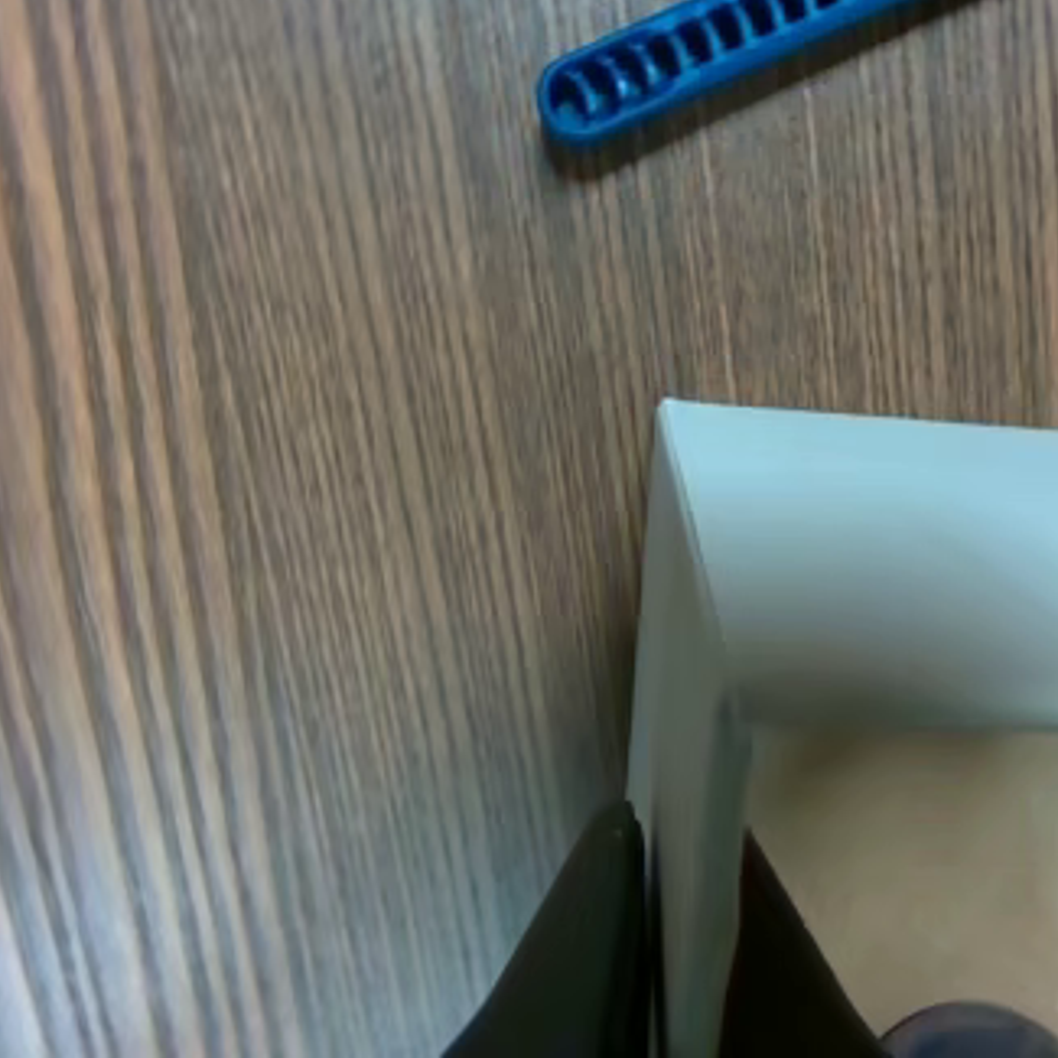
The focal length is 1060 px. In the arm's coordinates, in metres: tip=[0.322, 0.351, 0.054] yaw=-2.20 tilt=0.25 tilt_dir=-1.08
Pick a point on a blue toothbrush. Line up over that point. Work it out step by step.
Blue toothbrush: pixel (652, 60)
Spot straight below the gripper: (642, 615)
Gap right in the image ≈ 0.002 m
Gap up in the image ≈ 0.078 m
Image right, in the arm's axes = (cos(yaw), sin(yaw)) = (cos(-2.20), sin(-2.20)) = (-0.589, -0.808)
Image up, in the arm's axes = (-sin(yaw), cos(yaw)) = (0.808, -0.589)
Move = gap right × image right + gap up × image up = 0.002 × (-0.589, -0.808) + 0.078 × (0.808, -0.589) = (0.062, -0.048) m
Target = tip + move = (0.322, 0.351) + (0.062, -0.048) = (0.384, 0.303) m
Distance to move = √(0.062² + (-0.048)²) = 0.078 m
Lined up to begin with (within 0.02 m)? 0.078 ≥ 0.02, so no
